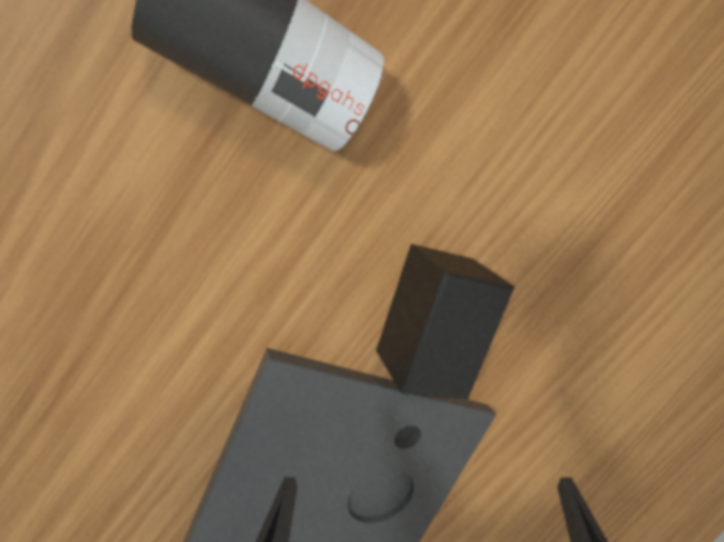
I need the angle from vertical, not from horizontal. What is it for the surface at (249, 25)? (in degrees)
87°

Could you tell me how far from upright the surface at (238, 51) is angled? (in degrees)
68°

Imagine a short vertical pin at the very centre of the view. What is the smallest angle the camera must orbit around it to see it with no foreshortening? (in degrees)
65°

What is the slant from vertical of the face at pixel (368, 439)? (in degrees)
90°

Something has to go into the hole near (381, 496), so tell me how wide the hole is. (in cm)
4 centimetres

